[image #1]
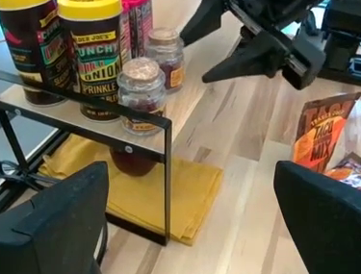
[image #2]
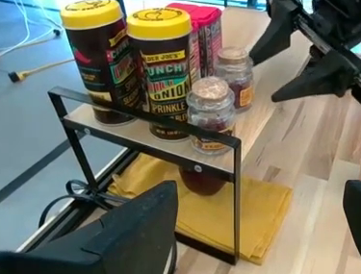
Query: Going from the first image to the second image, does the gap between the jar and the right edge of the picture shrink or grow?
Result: shrink
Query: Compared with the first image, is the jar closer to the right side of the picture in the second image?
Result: yes
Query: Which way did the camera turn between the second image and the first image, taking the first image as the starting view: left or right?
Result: left
